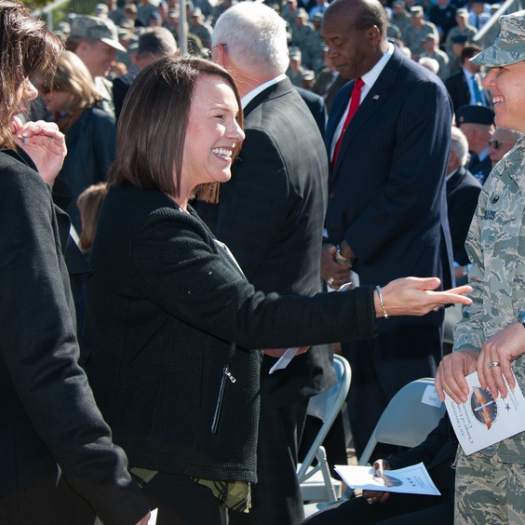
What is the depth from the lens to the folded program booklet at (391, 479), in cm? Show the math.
Opposite edges: (338, 474), (431, 480)
Actual size across the line of sight ≈ 30.7 cm
Size in pixels = √((431 - 338)² + (480 - 474)²) = 93 px
Focal length ≈ 960 px
Distance from the camera = focal length × actual size / size in pixels = 960 × 30.7 / 93 = 316.9 cm
